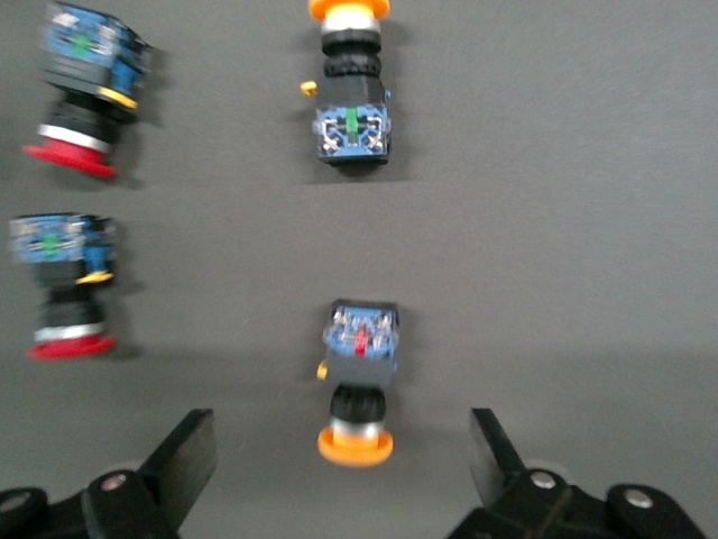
A string stretched from the spot at pixel column 178, row 253 to the spot at pixel column 624, row 83 would measure 25.2 cm.
Along the camera's viewing axis, the spot at pixel column 178, row 253 is 24.4 cm out.
The camera is separated from the spot at pixel column 610, row 300 by 22.7 cm.
The distance from the camera to the spot at pixel column 186, row 143 is 23.8 cm.
The spot at pixel column 629, row 288 has a depth from the camera of 22.6 cm.
Measured from the camera, the spot at pixel column 429, row 252 is 23.3 cm away.
